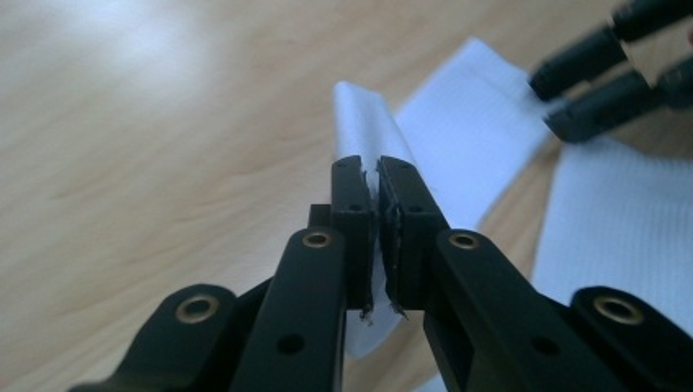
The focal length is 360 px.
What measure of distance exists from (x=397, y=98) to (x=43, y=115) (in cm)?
19.9

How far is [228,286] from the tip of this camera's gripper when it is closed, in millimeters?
86

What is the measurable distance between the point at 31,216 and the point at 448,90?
22.6cm

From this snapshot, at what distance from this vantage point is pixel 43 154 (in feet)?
0.608

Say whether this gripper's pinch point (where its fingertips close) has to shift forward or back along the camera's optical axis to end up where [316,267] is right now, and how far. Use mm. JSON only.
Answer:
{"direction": "back", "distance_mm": 42}

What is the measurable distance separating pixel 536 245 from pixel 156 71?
0.756ft

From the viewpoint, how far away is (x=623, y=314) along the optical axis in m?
0.060

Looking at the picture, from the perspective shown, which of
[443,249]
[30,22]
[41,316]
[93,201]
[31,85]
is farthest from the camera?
[30,22]

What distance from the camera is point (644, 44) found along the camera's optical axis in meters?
0.225

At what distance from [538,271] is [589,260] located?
0.083 ft

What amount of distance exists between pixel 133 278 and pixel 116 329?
0.022m

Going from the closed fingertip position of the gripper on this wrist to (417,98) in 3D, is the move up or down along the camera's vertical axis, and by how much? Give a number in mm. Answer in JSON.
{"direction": "up", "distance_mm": 58}

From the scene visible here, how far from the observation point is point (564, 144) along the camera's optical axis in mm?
191

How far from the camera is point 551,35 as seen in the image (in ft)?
0.747

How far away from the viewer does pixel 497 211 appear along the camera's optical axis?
0.570 feet

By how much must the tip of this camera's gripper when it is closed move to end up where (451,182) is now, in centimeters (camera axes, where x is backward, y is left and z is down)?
(-6.8, -4.3, -0.9)

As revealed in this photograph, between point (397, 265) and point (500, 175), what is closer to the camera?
point (397, 265)

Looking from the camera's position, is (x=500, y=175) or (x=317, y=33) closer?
(x=500, y=175)

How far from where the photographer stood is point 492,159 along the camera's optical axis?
186mm

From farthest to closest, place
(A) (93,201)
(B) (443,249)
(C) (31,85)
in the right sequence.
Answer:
(C) (31,85)
(A) (93,201)
(B) (443,249)

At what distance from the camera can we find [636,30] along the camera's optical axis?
0.546 feet

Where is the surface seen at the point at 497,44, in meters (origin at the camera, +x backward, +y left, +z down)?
(-0.223, -0.096, -0.096)

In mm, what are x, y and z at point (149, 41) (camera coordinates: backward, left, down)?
(-221, 124, -97)

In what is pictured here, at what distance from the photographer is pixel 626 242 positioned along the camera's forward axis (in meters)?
0.167

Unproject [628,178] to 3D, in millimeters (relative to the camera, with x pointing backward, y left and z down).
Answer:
(-183, -146, -9)

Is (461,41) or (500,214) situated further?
(461,41)

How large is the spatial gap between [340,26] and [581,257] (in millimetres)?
189
